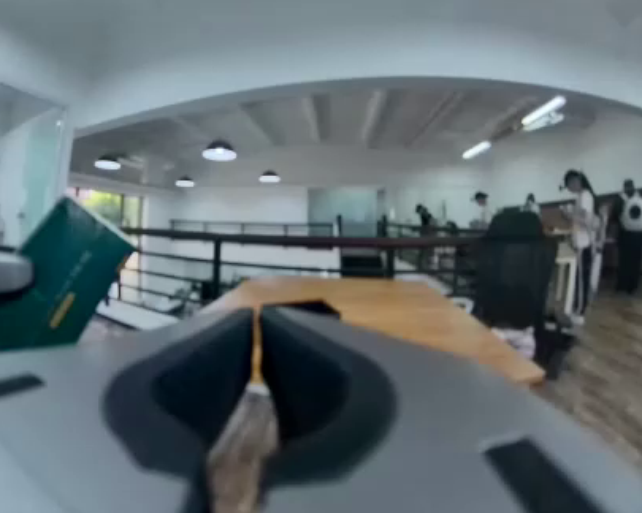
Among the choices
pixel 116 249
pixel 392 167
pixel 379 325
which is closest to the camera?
pixel 116 249

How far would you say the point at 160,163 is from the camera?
483.3 centimetres

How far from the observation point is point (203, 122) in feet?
15.20

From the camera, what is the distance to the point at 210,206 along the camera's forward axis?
23.224ft

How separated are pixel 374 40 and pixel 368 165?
5.58 metres

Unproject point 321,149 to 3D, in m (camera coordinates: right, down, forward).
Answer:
(0.101, -3.172, 6.765)

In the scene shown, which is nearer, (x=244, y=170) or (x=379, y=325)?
(x=379, y=325)

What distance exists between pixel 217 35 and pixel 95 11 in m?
1.92

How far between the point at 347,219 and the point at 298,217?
1.49 meters

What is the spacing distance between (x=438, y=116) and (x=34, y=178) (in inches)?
285.54

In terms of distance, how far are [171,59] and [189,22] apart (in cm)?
48.4

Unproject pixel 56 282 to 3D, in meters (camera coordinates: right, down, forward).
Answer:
(-0.202, 0.037, 0.122)

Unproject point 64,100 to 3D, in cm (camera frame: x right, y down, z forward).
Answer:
(-291.0, -164.8, 131.3)

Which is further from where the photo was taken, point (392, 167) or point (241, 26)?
point (392, 167)

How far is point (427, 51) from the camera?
4.616ft

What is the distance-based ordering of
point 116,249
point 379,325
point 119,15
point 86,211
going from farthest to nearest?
point 119,15 > point 379,325 > point 116,249 > point 86,211

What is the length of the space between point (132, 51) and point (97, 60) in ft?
2.56

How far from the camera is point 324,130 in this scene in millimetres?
5818

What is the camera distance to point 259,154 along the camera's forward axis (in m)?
6.75

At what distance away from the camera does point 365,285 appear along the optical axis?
1376 millimetres

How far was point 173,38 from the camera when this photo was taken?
1439 millimetres

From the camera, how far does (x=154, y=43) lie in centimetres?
144.9

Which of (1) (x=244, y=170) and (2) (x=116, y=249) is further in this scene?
(1) (x=244, y=170)
